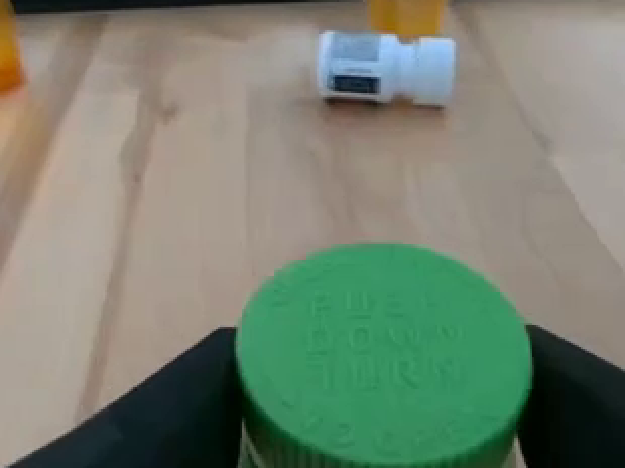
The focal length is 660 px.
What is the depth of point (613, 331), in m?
0.223
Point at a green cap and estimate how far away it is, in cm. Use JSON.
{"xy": [380, 343], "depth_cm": 9.4}
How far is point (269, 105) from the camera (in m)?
0.348
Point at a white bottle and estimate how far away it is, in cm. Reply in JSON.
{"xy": [371, 67], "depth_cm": 32.3}
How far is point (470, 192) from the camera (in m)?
0.286
